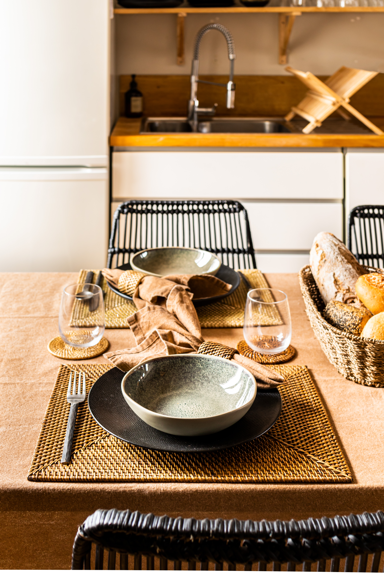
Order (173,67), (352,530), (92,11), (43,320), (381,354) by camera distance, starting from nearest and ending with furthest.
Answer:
(352,530) → (381,354) → (43,320) → (92,11) → (173,67)

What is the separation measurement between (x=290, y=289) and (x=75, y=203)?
140cm

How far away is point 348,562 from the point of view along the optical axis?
441 mm

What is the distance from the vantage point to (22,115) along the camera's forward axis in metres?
2.29

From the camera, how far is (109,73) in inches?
92.2

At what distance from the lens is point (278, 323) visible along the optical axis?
91 cm

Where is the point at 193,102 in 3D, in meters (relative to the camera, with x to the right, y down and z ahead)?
(0.01, -0.93, 2.69)

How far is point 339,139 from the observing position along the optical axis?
2369 mm

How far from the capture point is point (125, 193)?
242 centimetres

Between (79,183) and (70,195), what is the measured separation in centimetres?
6

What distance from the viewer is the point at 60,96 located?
2273 mm

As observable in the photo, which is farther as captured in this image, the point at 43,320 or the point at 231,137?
the point at 231,137

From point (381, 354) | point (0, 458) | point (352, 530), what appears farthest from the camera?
point (381, 354)

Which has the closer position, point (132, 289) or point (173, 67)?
point (132, 289)

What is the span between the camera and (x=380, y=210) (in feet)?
6.39

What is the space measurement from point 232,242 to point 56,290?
59 cm

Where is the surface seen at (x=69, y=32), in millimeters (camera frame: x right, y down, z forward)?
(-505, -1056, 2217)

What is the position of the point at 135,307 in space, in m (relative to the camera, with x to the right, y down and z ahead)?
(-0.12, 0.04, 1.13)

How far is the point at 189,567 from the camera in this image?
44 cm

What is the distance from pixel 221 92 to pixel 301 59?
0.48 m

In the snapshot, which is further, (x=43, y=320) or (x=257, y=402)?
(x=43, y=320)

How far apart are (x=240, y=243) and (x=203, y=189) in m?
0.30

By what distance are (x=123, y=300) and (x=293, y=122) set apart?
201 cm
